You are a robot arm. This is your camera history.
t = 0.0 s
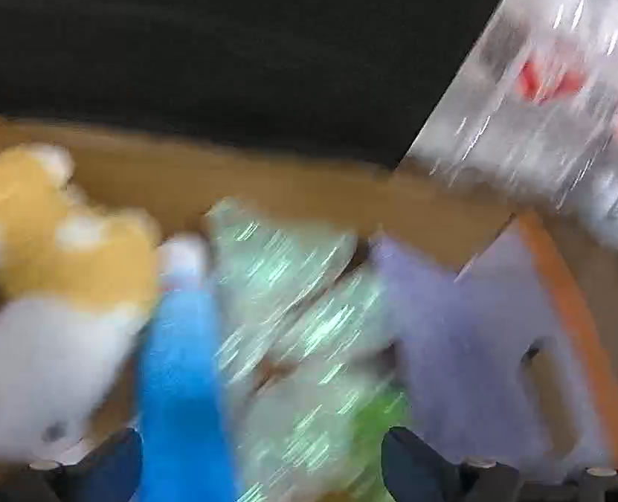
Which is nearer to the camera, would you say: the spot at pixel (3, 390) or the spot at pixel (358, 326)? The spot at pixel (3, 390).
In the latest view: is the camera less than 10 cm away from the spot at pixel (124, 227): Nope.
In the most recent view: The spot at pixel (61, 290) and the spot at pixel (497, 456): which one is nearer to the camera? The spot at pixel (61, 290).
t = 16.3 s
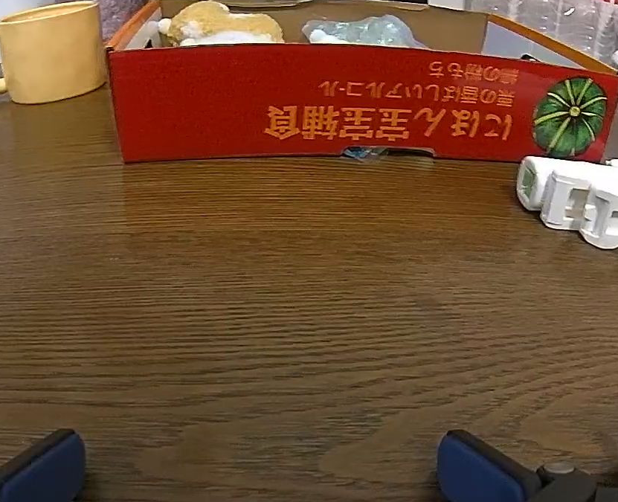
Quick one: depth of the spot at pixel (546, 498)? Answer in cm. 8.1 cm.
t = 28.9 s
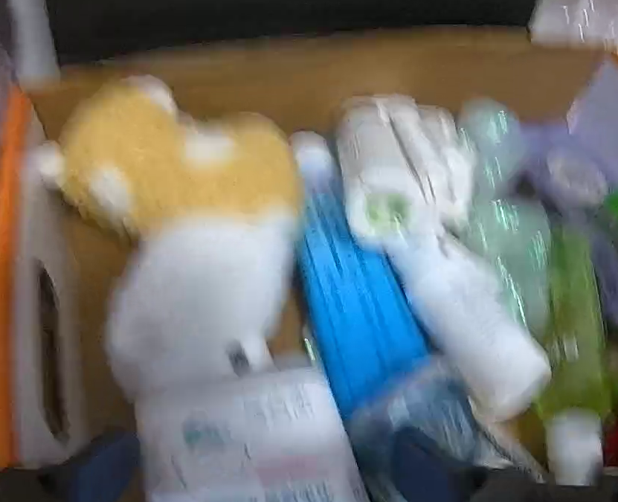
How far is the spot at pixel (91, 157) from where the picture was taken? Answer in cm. 19.7 cm.
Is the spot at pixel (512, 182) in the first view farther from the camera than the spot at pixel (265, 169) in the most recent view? Yep.
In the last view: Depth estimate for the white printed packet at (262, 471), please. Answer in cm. 14.2 cm.
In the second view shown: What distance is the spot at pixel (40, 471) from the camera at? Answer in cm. 10.4 cm.
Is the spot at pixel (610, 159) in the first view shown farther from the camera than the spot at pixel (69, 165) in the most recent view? Yep.
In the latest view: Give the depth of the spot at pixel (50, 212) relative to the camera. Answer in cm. 20.6 cm.
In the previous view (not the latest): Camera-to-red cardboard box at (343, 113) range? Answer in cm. 31.4 cm.
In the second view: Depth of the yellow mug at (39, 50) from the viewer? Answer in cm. 39.7 cm.
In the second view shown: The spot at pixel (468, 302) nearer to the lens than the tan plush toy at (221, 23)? Yep.
